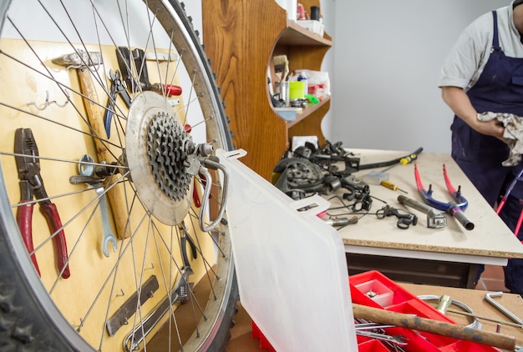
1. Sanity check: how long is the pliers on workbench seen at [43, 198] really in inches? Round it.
9 inches.
